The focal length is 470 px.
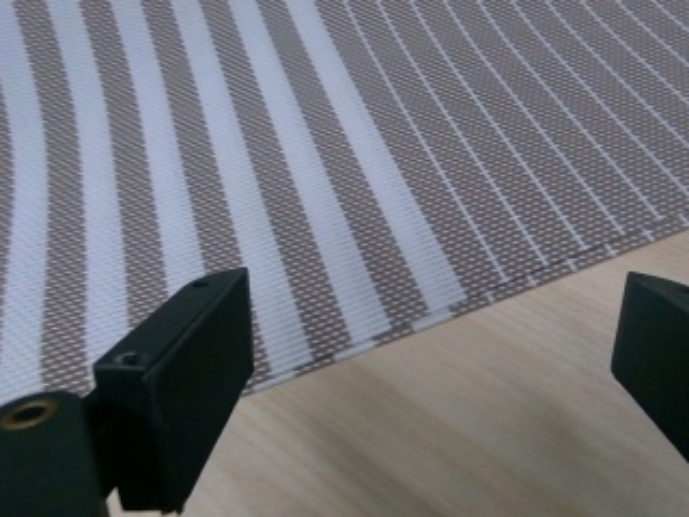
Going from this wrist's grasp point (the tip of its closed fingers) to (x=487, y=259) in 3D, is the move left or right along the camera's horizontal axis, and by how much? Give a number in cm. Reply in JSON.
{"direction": "right", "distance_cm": 2.3}

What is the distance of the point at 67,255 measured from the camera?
0.515ft

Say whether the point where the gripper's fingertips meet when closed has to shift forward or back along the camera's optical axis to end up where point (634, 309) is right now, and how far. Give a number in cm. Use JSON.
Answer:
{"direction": "back", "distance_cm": 3.0}

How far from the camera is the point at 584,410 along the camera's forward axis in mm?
109

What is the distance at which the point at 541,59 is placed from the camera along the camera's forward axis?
171mm

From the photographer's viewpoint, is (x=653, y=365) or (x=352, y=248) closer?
(x=653, y=365)

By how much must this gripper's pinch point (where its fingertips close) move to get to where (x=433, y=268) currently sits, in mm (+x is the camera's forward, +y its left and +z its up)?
(24, -7, 4)

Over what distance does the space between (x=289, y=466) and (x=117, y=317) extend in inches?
2.71

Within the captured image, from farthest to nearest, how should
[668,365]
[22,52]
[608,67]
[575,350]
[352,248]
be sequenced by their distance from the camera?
1. [22,52]
2. [608,67]
3. [352,248]
4. [575,350]
5. [668,365]

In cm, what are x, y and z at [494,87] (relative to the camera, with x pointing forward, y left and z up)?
(16.8, -5.5, 6.3)

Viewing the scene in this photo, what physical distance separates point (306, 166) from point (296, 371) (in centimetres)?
7.1

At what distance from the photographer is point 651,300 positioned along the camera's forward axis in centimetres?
7.6

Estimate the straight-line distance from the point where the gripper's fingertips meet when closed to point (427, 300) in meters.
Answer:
0.02

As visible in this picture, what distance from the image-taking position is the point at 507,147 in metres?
0.15

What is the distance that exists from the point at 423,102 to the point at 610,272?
0.09 meters

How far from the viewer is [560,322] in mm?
121

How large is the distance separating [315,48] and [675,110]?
13.6 centimetres

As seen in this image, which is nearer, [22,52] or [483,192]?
[483,192]

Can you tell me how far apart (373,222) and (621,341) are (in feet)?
0.26

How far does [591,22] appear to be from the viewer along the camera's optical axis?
17.8 centimetres

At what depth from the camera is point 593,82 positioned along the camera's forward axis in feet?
0.53

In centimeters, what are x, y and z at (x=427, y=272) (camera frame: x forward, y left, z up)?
(13.4, -2.4, -0.4)

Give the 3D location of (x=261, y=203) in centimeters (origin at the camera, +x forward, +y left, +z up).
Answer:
(15.6, 2.7, 1.8)

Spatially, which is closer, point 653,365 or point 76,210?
point 653,365

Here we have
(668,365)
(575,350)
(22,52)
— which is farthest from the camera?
(22,52)

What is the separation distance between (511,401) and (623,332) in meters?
0.04

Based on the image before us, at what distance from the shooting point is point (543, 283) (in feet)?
0.42
